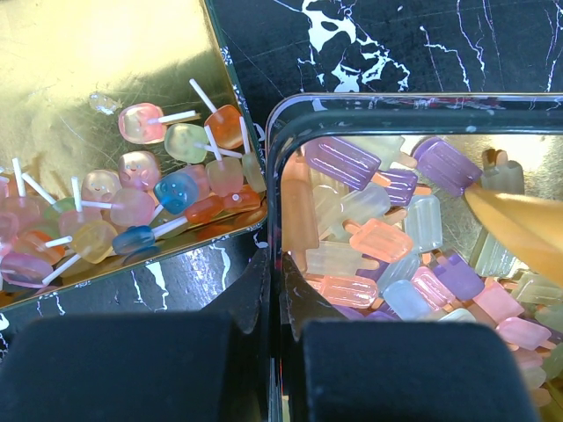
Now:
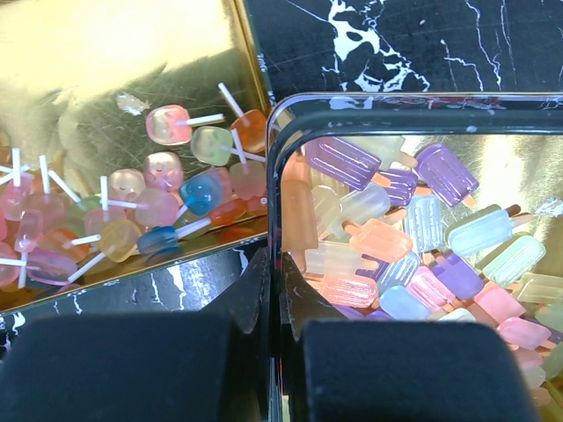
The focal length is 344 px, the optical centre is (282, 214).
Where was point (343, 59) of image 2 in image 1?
[319, 50]
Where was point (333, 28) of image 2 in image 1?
[307, 18]
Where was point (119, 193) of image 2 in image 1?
[94, 194]
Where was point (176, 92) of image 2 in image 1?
[148, 90]
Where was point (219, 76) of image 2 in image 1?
[190, 72]
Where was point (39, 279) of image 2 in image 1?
[15, 282]
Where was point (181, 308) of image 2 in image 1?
[164, 307]
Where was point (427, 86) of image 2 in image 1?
[407, 75]
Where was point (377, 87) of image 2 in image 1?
[355, 77]
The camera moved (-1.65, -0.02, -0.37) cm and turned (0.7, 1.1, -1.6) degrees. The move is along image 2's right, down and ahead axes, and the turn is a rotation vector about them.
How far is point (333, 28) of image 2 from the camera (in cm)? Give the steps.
Match in image 1: (307, 18)
Lens distortion: small
With the camera's turn undone = (307, 18) rotated by (-0.7, -1.1, 1.6) degrees = (306, 24)
Shift in x = 306 - 333 = -27 px
Pixels from centre = 306 - 282 = 24 px
Depth = (focal length * move right - pixels from centre * move ahead) / shift = (344 * (-1.65) - 24 * (-0.37)) / (-27) = (-567.6 - (-8.88)) / (-27) = -558.72 / (-27) = 20.7 cm
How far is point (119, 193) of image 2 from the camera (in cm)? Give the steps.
Match in image 1: (94, 194)
Lens distortion: small
With the camera's turn undone = (94, 194) rotated by (-0.7, -1.1, 1.6) degrees = (86, 193)
Shift in x = 86 - 119 = -33 px
Pixels from centre = 86 - 282 = -196 px
Depth = (focal length * move right - pixels from centre * move ahead) / shift = (344 * (-1.65) - (-196) * (-0.37)) / (-33) = (-567.6 - 72.52) / (-33) = -640.12 / (-33) = 19.4 cm
